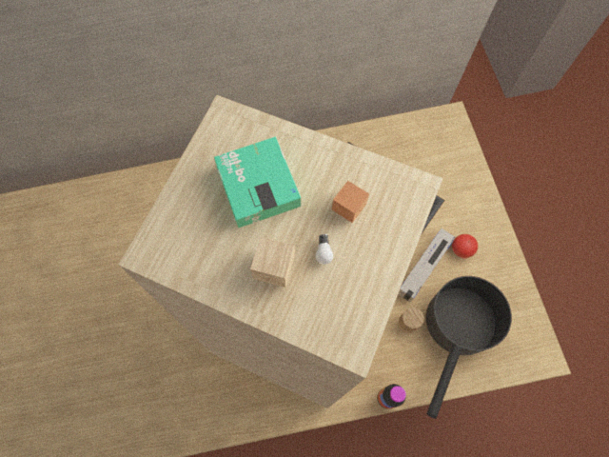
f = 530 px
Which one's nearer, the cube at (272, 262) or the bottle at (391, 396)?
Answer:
Going with the cube.
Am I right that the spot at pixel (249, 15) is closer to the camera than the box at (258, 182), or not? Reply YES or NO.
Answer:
NO
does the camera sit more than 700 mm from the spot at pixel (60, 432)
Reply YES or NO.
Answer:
YES
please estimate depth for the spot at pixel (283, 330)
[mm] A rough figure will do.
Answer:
Roughly 578 mm from the viewpoint.
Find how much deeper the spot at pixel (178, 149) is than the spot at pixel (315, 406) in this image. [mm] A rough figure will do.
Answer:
Looks like 298 mm.
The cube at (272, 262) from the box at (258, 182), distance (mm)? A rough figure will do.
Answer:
They're about 103 mm apart.
